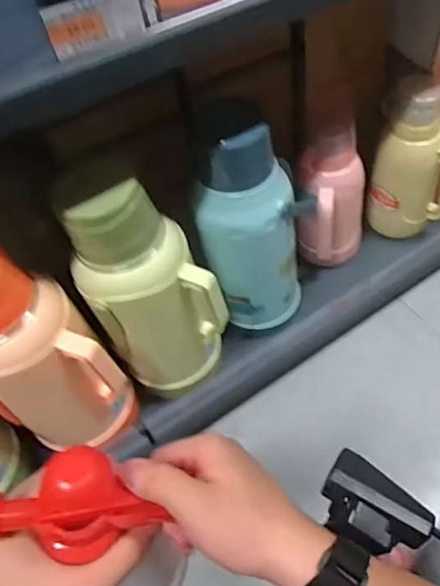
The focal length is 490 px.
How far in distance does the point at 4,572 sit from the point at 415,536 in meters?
0.23

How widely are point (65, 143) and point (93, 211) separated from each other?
14.1 centimetres

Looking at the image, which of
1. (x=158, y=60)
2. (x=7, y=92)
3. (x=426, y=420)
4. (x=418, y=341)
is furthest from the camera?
(x=418, y=341)

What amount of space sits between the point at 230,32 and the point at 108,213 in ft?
1.12

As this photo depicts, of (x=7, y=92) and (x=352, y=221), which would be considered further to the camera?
(x=352, y=221)

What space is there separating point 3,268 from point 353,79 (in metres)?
0.67

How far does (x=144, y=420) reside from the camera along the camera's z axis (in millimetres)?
781

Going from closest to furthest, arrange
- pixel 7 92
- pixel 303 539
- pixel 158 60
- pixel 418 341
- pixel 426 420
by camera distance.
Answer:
pixel 303 539 → pixel 7 92 → pixel 158 60 → pixel 426 420 → pixel 418 341

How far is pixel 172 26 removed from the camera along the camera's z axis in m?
0.43

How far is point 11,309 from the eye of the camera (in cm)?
54.8

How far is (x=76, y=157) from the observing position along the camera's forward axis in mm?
635

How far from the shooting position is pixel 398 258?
2.996 ft

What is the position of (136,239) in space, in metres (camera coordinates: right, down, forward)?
(-0.089, -0.060, 0.562)

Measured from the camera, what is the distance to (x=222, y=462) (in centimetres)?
29.9

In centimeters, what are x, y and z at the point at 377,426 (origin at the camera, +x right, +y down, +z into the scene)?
(28.6, 24.1, 84.3)

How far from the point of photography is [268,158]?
62.5 centimetres

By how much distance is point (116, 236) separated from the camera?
0.54 m

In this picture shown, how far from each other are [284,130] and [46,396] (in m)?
0.58

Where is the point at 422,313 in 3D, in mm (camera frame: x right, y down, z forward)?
(432, 44, 982)

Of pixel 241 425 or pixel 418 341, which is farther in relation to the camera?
pixel 418 341

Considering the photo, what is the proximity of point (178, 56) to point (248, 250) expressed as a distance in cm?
26.5

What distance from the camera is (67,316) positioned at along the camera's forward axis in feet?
1.97

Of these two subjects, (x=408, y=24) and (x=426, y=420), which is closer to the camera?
(x=408, y=24)
